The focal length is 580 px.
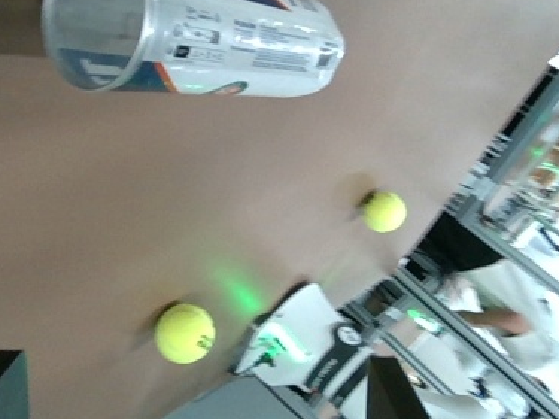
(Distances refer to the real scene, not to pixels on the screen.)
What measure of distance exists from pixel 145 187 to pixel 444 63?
52.1 centimetres

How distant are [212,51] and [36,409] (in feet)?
1.529

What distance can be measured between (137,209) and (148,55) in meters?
0.232

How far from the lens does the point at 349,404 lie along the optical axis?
958 millimetres

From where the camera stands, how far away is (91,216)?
44.1cm

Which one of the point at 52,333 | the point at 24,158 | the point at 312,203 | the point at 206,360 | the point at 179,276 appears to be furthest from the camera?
the point at 206,360

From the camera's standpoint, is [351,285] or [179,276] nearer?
[179,276]

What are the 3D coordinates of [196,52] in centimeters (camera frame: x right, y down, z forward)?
(-4.3, -8.1, 29.2)

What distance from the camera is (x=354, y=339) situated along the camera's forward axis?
3.235 ft

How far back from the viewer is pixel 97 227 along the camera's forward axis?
457mm

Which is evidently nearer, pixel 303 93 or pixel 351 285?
pixel 303 93

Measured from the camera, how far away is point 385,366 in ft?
0.480

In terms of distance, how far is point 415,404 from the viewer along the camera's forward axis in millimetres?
130

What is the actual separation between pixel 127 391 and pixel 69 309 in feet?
0.935

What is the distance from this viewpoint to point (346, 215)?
3.139 feet

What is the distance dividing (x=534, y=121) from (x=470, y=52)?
126.7 centimetres

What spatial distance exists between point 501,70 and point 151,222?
828 millimetres

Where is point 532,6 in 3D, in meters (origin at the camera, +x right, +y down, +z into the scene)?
(0.415, -0.334, 0.957)

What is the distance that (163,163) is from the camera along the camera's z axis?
466 mm

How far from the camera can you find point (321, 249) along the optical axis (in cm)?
98.7

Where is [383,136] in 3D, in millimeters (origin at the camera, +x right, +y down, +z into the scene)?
(148, -105, 836)

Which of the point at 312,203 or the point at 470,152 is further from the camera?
the point at 470,152

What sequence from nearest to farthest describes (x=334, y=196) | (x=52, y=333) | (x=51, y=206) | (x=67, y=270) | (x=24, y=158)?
(x=24, y=158)
(x=51, y=206)
(x=67, y=270)
(x=52, y=333)
(x=334, y=196)
